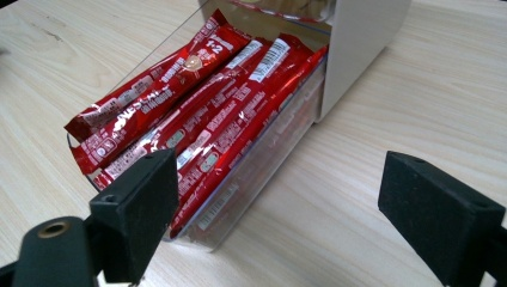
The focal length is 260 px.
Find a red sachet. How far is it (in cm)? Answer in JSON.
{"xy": [197, 61], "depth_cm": 18.5}
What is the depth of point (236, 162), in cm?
14.6
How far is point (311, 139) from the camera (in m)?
0.227
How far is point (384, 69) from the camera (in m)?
0.265
